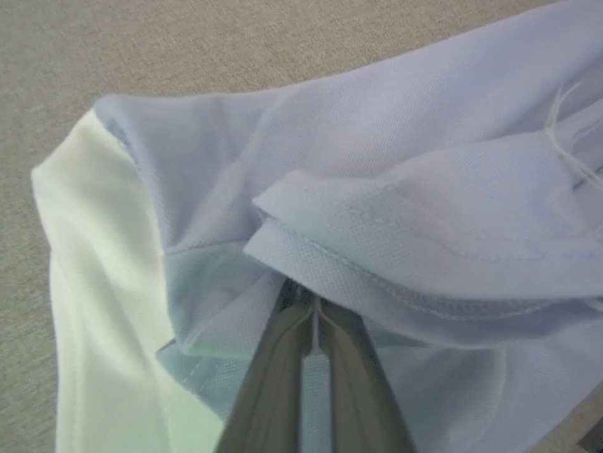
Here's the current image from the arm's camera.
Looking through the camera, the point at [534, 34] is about 155 millimetres away.
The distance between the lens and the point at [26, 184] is 143 millimetres.
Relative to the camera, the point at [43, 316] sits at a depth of 126 millimetres.
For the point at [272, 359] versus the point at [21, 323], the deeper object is the point at [21, 323].
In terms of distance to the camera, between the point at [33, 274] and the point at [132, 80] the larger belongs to the point at [132, 80].
